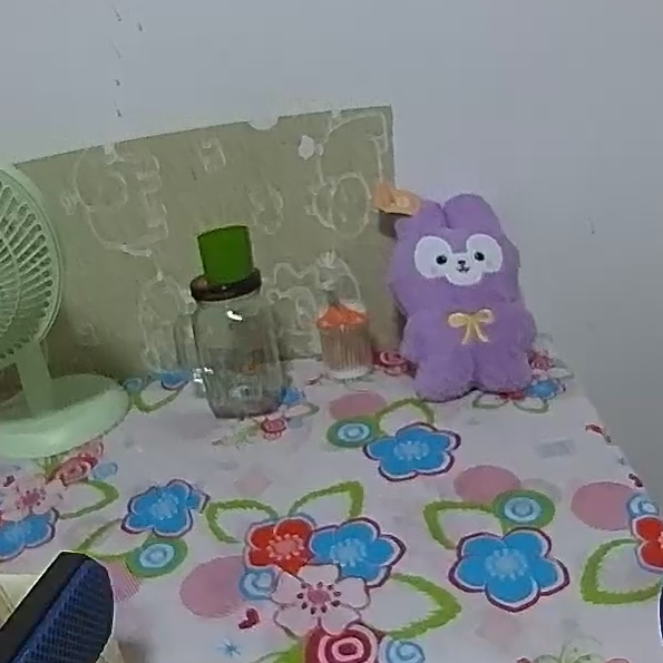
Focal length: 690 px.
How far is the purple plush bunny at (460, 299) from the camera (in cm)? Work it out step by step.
Physical span ≈ 12.0 cm
Edges: (404, 310), (518, 288)
Span in pixels = sqrt((518 - 404)^2 + (310 - 288)^2) = 116 px
Distance = focal length * physical span / span in pixels = 690 * 12.0 / 116 = 71.4 cm
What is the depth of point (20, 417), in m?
0.687
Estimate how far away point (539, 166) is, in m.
0.745
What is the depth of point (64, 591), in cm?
9.6
